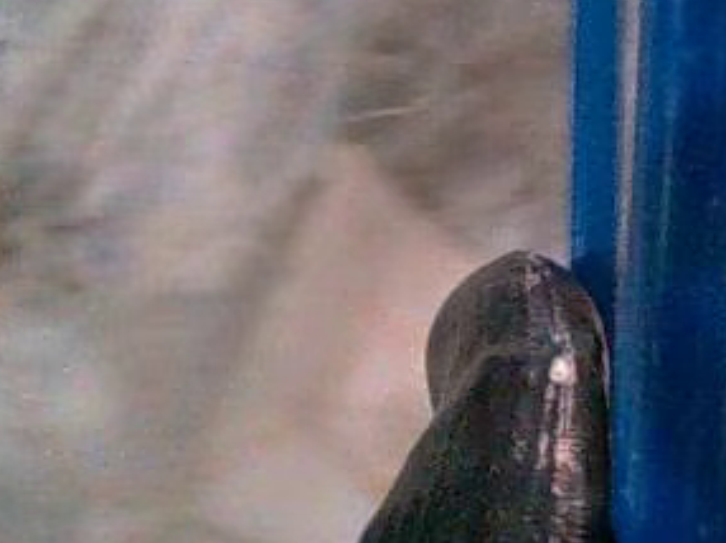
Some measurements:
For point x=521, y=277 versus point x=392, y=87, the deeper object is point x=392, y=87.
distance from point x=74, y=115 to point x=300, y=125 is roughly 22 cm
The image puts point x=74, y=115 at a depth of 106 cm.
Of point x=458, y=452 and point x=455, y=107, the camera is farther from point x=455, y=107.
